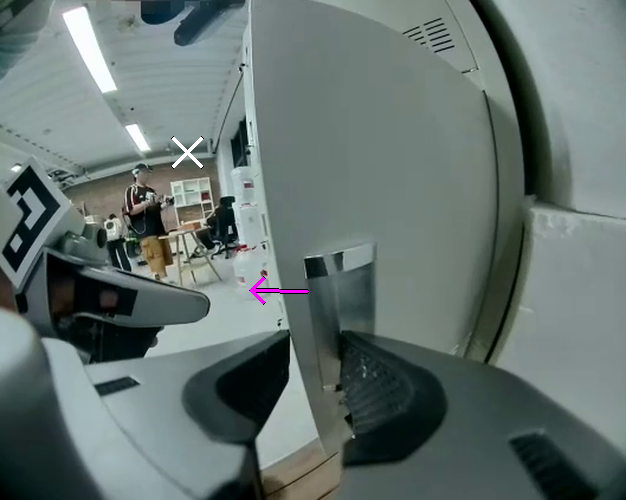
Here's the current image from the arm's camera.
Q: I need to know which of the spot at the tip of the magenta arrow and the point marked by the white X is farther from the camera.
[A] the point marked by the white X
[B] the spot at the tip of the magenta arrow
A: A
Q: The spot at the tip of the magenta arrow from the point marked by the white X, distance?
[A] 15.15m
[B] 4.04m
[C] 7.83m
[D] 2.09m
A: B
